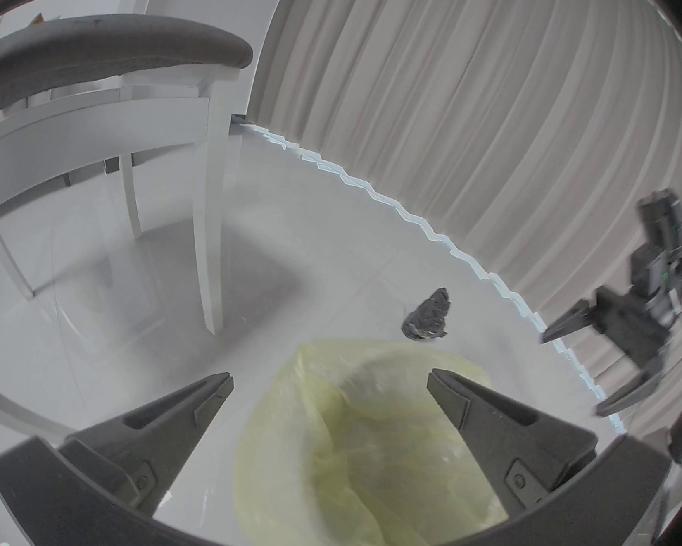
Input: Please report the distance between the lens and the spot at [312, 170]. (in inches)
Output: 49.5 in
Input: Out of the spot at [478, 270] and the spot at [506, 182], which one is the farther away?
Output: the spot at [478, 270]
Input: Between the spot at [268, 359] and the spot at [144, 145], how far is it in inches?
Output: 15.3 in
Input: does the spot at [379, 97] sit closer to the lens than the spot at [146, 218] does
True or false?
Output: false
Input: Do you think the spot at [268, 359] or the spot at [144, 145] is closer to the camera?
Output: the spot at [144, 145]
Input: How far is the spot at [478, 270] away from the spot at [146, 218] in inches?
Output: 60.8 in
Input: need distance the spot at [506, 182] to the spot at [312, 170]
(in inches)
Output: 43.4 in
